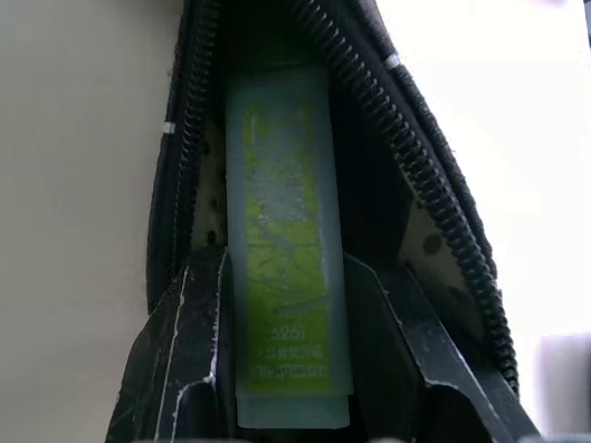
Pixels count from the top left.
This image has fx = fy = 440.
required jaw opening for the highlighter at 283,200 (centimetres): 2.2
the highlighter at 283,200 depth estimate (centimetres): 8.8
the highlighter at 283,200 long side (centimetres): 7.1
